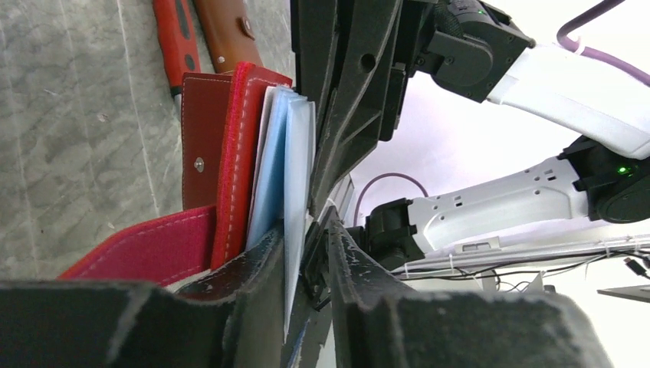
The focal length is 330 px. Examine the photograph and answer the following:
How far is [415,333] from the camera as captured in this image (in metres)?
0.033

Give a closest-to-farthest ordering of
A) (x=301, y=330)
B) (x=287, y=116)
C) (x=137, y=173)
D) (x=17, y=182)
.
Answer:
(x=287, y=116), (x=17, y=182), (x=137, y=173), (x=301, y=330)

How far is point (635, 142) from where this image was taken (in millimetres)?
306

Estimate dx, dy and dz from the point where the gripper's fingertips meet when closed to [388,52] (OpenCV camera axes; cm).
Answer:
(4.1, -9.1, 3.3)

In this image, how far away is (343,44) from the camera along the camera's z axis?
0.171 metres

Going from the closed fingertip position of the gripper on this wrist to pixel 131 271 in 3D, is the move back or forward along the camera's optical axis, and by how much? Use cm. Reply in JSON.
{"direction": "back", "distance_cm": 5.2}

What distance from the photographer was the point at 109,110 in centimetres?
21.5

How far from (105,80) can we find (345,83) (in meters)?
0.163

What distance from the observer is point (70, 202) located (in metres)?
0.181

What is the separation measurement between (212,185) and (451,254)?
753mm

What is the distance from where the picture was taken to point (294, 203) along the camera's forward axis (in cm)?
13.5

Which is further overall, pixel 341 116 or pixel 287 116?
pixel 341 116

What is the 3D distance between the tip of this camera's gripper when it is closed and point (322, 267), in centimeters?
32.9

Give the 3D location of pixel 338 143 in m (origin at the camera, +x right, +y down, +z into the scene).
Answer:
(0.008, -0.023, 0.178)

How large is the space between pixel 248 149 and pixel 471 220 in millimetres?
364

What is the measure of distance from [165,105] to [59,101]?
83mm

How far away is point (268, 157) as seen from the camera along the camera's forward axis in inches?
4.88

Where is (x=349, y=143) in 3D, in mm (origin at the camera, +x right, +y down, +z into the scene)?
(15, -26, 203)

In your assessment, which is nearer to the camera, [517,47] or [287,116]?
[287,116]

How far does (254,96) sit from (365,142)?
107 mm

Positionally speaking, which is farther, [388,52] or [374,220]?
[374,220]

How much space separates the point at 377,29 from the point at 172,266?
13.9 centimetres

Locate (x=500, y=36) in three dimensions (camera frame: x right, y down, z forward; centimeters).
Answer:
(13.0, -11.0, 24.1)

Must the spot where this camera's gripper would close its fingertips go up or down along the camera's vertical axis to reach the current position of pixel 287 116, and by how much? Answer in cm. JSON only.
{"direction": "up", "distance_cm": 4.3}

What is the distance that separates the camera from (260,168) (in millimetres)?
124

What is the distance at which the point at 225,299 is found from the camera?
0.203 ft

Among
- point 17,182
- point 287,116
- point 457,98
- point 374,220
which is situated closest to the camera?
point 287,116
